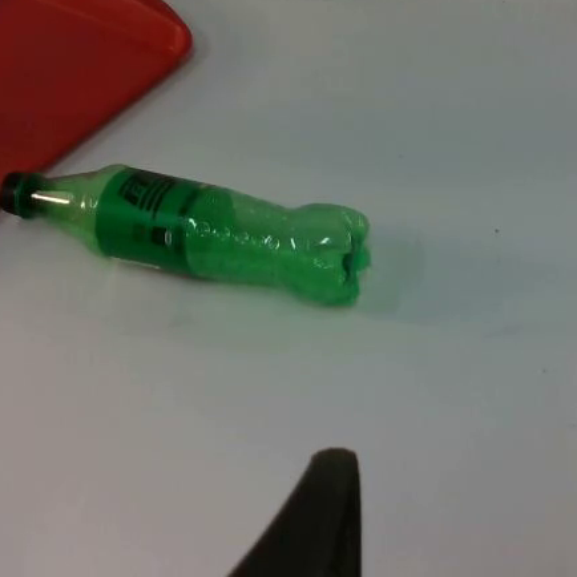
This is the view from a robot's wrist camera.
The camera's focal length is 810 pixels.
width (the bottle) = 5 centimeters.
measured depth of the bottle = 47 centimeters.
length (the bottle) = 24 centimeters.
